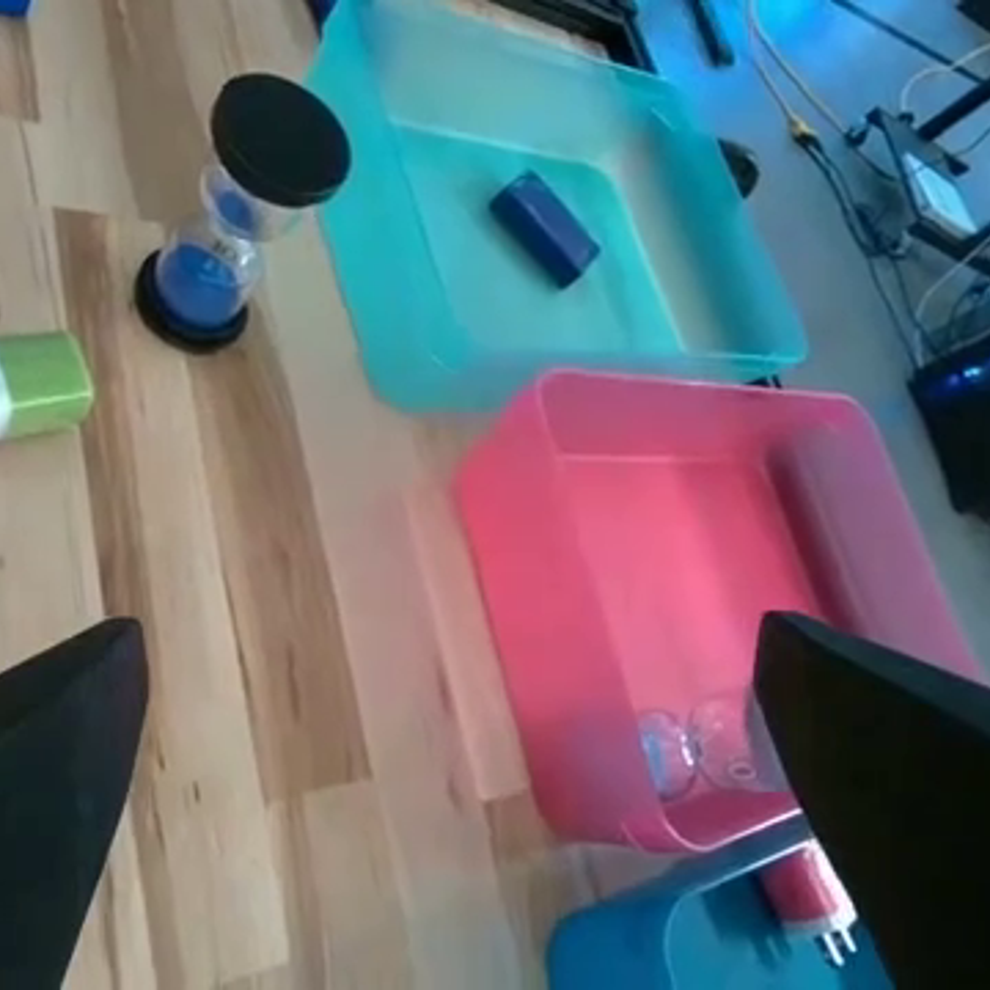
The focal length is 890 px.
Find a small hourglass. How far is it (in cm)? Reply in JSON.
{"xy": [279, 166], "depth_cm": 27.5}
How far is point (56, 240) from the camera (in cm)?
33.8
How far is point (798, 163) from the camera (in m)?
3.04
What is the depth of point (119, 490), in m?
0.31
